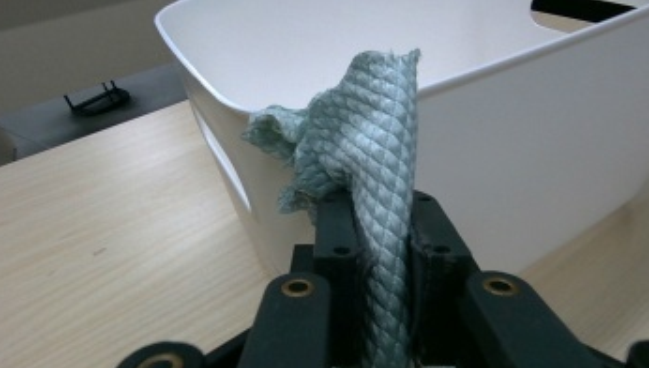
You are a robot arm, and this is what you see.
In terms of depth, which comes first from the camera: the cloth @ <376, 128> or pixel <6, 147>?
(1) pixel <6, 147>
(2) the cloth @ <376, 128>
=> (2) the cloth @ <376, 128>
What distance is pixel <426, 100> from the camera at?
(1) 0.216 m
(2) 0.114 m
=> (2) 0.114 m
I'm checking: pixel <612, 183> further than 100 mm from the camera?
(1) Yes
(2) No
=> (1) Yes
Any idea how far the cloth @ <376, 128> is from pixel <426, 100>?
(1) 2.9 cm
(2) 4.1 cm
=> (1) 2.9 cm
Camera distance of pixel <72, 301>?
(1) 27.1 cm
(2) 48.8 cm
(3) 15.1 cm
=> (1) 27.1 cm
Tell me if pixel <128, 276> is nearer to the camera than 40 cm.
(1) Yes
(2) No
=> (1) Yes
